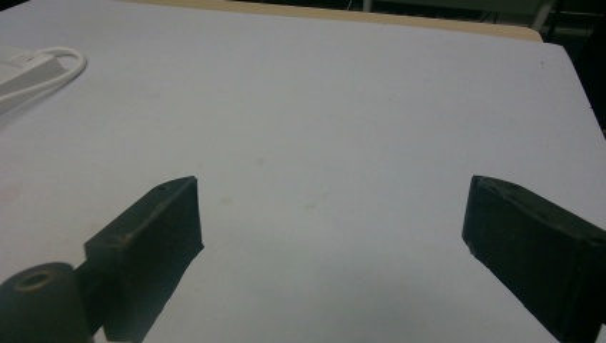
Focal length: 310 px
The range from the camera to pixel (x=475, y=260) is 17.5 centimeters.
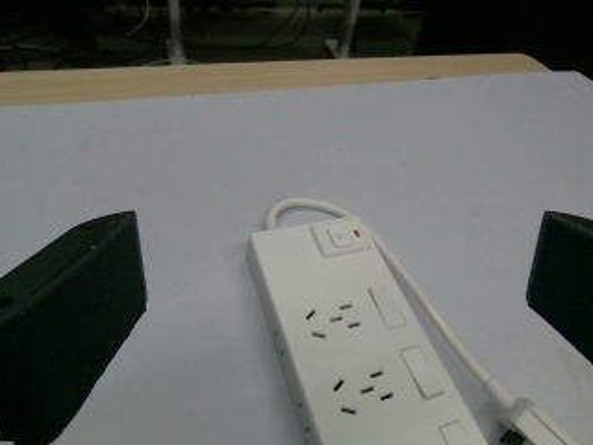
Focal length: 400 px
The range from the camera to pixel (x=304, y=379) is 21.8 centimeters.
